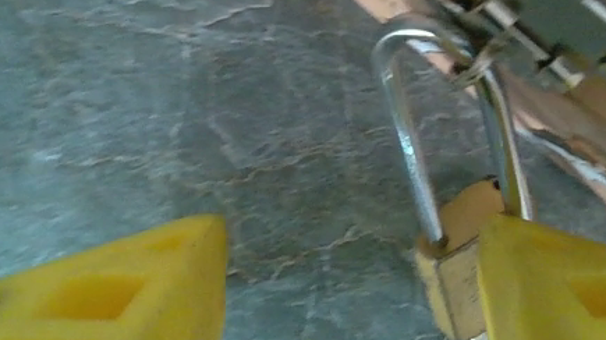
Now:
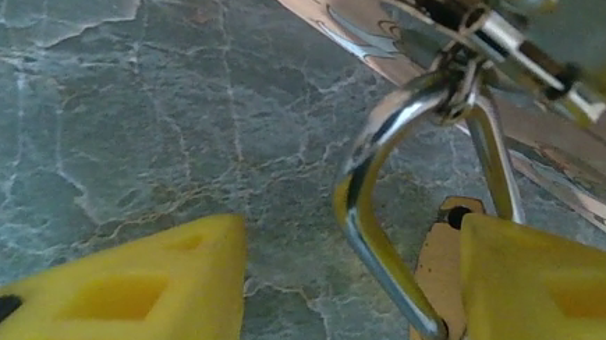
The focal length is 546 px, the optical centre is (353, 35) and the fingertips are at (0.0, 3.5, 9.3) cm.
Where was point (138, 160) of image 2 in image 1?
[270, 120]
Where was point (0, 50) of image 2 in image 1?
[172, 27]
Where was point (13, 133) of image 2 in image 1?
[179, 91]
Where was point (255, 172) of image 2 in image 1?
[362, 136]
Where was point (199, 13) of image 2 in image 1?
[320, 3]
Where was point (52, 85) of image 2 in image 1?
[208, 56]
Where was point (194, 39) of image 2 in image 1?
[315, 24]
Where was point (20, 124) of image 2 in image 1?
[184, 85]
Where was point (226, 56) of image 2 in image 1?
[341, 39]
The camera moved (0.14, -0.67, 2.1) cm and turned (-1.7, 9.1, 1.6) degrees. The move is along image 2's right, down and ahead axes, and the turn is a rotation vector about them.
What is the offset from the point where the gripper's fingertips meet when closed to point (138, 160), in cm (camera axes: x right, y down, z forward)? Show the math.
Same point in image 1: (270, 120)
Lens distortion: small
With the camera's turn undone = (270, 120) rotated by (1.7, -9.1, -1.6) degrees = (181, 110)
Parallax in y = 110 - 160 = -50 px
Pixels from centre = 110 - 35 = 75 px
Depth = (focal length × move down - pixels from centre × move ahead) / parallax = (546 × (-0.67) - 75 × 2.1) / (-50) = (-365.82 - 157.5) / (-50) = -523.32 / (-50) = 10.5 cm
Right of the camera = (x - centre x) × depth / focal length = (138 - 353) × 10.5 / 546 = -4.1 cm
Down from the camera = (y - centre y) × depth / focal length = (160 - 35) × 10.5 / 546 = 2.4 cm
Offset = (right, down, depth) - fingertips = (-4.1, 2.4, 10.5) - (0.0, 3.5, 9.3) = (-4.1, -1.1, 1.2) cm
Between the fingers? no
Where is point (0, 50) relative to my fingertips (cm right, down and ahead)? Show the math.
Same point in image 1: (172, 27)
Lens distortion: small
With the camera's turn undone = (172, 27) rotated by (1.7, -9.1, -1.6) degrees = (69, 16)
Parallax in x = 69 - 0 = 69 px
Pixels from centre = 69 - 353 = -284 px
Depth = (focal length × move right - pixels from centre × move ahead) / parallax = (546 × 0.14 - (-284) × 2.1) / 69 = (76.44 - (-596.4)) / 69 = 672.84 / 69 = 9.8 cm
Right of the camera = (x - centre x) × depth / focal length = (0 - 353) × 9.8 / 546 = -6.3 cm
Down from the camera = (y - centre y) × depth / focal length = (50 - 35) × 9.8 / 546 = 0.3 cm
Offset = (right, down, depth) - fingertips = (-6.3, 0.3, 9.8) - (0.0, 3.5, 9.3) = (-6.3, -3.2, 0.5) cm
Between the fingers? no
